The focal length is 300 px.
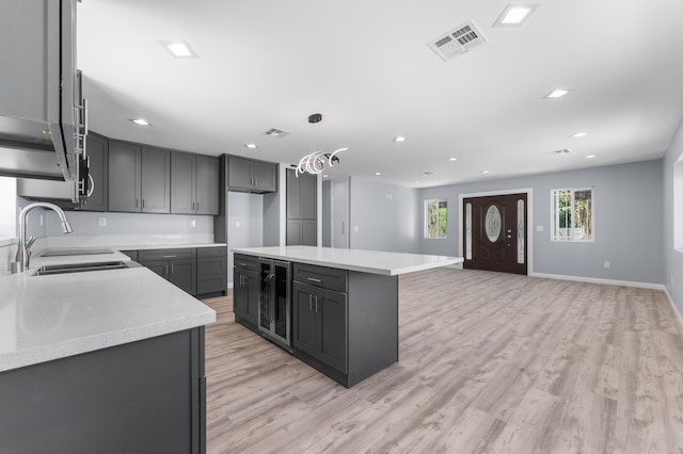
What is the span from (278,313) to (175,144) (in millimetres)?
3241

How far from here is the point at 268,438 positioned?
5.40 feet

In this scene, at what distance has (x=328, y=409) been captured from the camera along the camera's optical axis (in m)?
1.90

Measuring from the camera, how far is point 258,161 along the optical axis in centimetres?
544

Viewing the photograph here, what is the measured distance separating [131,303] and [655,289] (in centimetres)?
773

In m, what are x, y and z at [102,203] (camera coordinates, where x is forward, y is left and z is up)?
(4.18, 3.28, 0.33)

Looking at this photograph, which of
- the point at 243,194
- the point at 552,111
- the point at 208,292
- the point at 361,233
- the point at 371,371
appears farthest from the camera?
the point at 361,233

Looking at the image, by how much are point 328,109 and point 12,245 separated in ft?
8.72

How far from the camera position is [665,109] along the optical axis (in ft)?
10.4

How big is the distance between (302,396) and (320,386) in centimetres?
18

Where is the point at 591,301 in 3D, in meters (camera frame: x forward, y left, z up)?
(4.66, -3.85, -1.14)

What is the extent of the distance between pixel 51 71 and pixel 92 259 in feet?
7.48

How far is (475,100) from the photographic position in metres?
2.97

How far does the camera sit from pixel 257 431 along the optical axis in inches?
67.3

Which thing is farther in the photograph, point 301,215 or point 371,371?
point 301,215

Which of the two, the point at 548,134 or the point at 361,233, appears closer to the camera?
the point at 548,134

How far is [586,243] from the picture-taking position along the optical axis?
624 cm

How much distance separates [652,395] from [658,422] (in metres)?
0.36

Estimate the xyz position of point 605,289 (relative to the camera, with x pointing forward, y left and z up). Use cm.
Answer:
(551, -479, -113)

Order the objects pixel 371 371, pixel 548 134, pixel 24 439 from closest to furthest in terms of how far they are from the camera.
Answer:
pixel 24 439
pixel 371 371
pixel 548 134

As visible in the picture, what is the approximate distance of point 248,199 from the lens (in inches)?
231

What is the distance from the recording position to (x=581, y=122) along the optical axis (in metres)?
3.54

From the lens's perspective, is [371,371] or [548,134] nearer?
[371,371]
